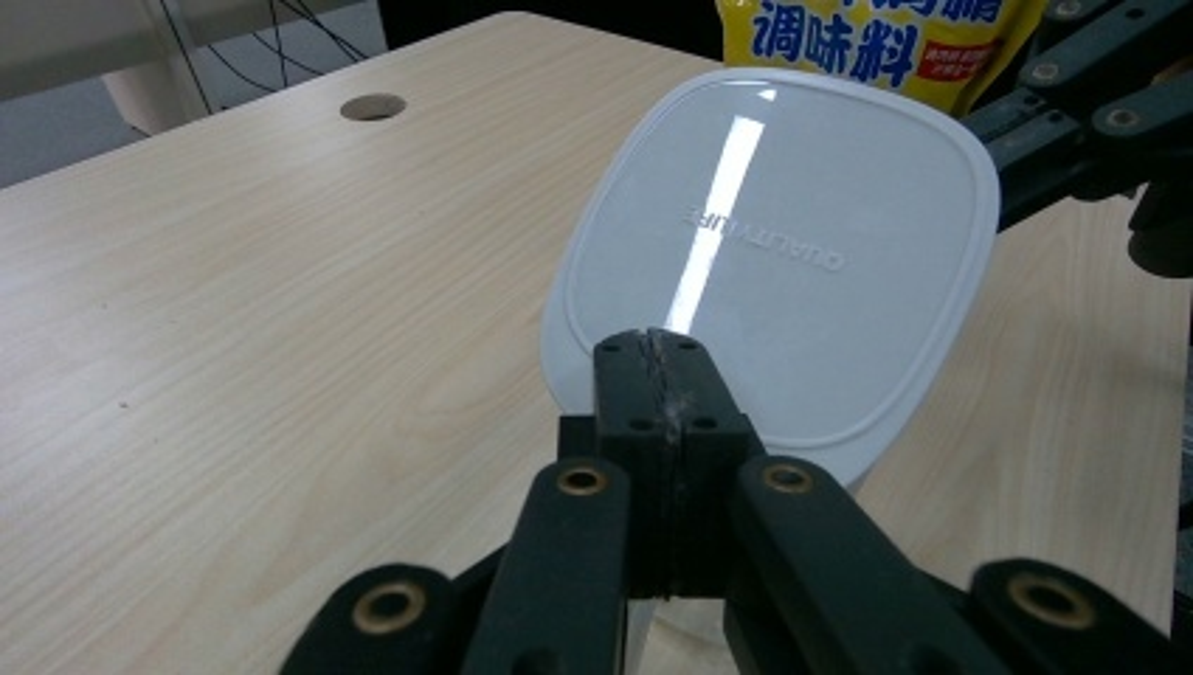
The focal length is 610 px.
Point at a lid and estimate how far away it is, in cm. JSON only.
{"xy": [783, 234], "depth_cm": 12.6}
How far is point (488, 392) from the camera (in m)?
0.265
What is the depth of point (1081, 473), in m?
0.245
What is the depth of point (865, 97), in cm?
13.3
